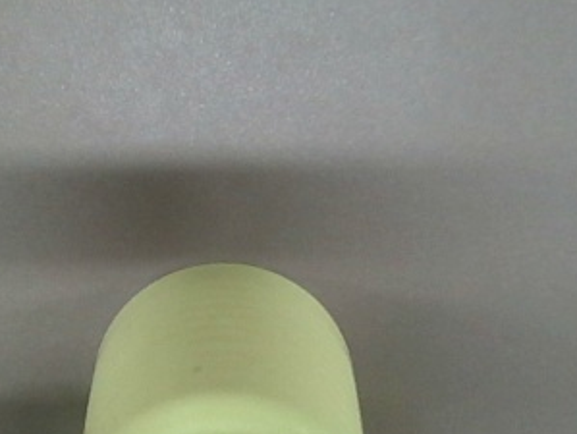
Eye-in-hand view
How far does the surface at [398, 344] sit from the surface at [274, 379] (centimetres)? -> 8
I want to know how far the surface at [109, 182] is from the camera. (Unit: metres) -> 0.21
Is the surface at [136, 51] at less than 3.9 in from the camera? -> No.
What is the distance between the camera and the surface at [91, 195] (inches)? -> 8
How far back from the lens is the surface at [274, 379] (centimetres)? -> 15
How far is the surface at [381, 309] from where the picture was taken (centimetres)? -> 22
